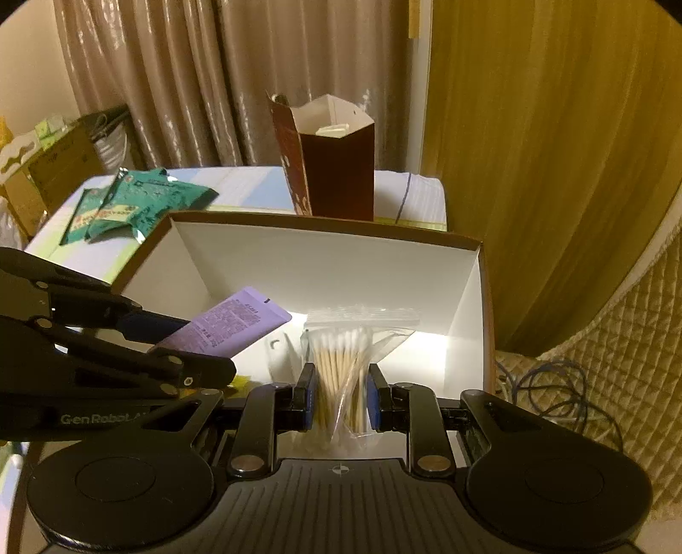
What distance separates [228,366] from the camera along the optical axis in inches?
6.37

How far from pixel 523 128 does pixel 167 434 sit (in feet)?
1.596

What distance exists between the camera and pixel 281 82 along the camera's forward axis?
1.094 m

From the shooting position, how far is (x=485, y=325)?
16.1 cm

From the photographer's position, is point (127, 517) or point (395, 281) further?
point (395, 281)

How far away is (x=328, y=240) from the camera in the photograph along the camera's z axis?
219 millimetres

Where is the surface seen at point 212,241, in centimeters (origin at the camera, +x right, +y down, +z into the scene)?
(-10.6, -4.4, 24.6)

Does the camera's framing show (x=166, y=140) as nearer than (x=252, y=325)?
No

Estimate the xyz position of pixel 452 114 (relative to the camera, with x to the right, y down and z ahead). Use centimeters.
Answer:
(15.1, -24.3, 36.3)

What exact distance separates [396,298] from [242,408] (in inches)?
7.33

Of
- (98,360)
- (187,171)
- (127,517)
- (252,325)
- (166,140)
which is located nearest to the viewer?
(127,517)

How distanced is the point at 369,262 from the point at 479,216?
1.129ft

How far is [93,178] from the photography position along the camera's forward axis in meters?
0.560

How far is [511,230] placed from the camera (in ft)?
1.591

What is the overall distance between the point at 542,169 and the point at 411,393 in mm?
462

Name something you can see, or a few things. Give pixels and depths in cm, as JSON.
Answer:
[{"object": "curtains", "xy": [179, 85], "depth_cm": 105.1}]

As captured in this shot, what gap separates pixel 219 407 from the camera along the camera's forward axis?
0.264 ft

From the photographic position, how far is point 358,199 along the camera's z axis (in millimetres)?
304
